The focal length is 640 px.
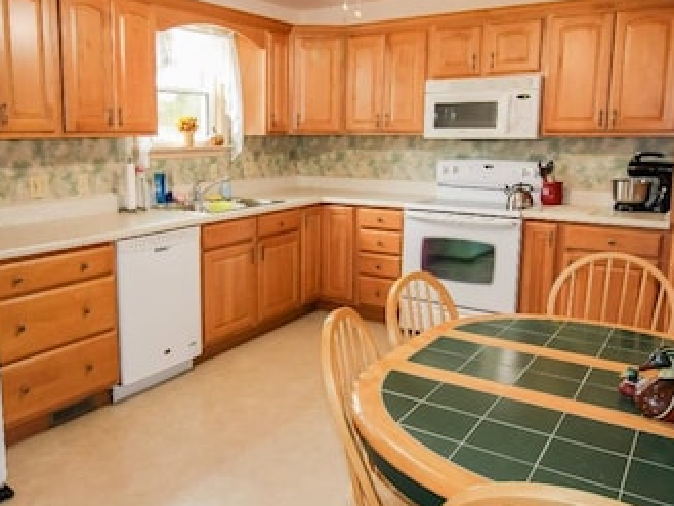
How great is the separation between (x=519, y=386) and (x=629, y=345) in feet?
1.91

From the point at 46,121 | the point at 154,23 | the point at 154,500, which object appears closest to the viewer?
the point at 154,500

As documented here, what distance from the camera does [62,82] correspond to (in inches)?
121

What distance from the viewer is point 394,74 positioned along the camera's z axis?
467cm

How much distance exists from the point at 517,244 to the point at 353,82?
1721mm

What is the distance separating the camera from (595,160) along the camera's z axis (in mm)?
4445

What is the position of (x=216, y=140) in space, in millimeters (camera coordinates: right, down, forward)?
(-884, -816, 4560)

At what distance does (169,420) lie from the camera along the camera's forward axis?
10.3 ft

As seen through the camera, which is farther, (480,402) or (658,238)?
(658,238)

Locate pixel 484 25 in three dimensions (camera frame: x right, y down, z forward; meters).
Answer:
(0.95, -1.50, 4.33)

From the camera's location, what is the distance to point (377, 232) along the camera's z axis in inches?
183

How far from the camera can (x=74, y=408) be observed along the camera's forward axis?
315 centimetres

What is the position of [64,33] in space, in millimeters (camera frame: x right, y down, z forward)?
(-1372, -1103, 3075)

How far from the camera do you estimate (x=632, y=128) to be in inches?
159

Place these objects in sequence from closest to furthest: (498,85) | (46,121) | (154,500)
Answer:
(154,500) < (46,121) < (498,85)

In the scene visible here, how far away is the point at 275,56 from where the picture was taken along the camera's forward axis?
474cm

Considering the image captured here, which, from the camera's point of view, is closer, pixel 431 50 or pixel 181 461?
pixel 181 461

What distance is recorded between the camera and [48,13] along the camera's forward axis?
2.99m

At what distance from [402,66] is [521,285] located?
174cm

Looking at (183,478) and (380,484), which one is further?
(183,478)

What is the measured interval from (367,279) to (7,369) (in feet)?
8.75

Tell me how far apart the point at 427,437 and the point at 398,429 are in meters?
0.07

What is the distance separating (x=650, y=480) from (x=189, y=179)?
3.66 meters
